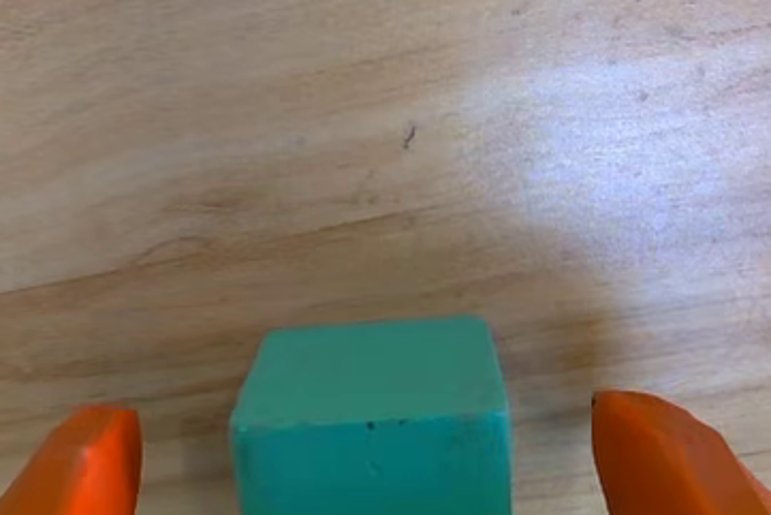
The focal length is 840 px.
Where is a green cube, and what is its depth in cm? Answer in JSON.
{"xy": [374, 473], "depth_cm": 12.1}
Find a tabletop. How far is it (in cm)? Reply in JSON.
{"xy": [490, 99], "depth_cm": 13.7}
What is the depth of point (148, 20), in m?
0.138
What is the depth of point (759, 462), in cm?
15.9
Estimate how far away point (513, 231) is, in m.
0.146
